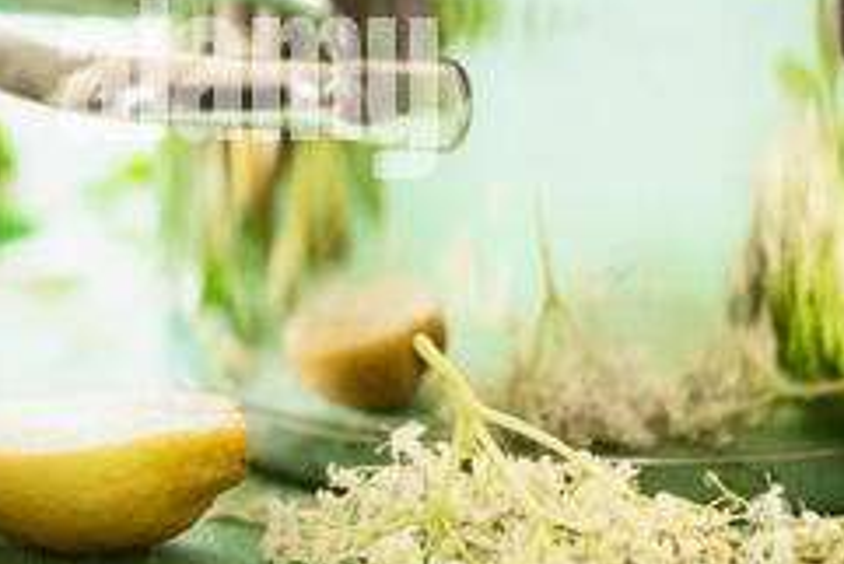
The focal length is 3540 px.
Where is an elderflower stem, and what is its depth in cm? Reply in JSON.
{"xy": [478, 404], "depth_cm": 82.0}
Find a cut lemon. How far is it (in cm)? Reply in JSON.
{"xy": [85, 467], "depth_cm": 82.1}
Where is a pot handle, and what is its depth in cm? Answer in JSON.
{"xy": [194, 78], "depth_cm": 83.9}
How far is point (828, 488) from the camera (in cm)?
83.1
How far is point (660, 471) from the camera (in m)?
0.826
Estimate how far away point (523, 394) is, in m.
0.827
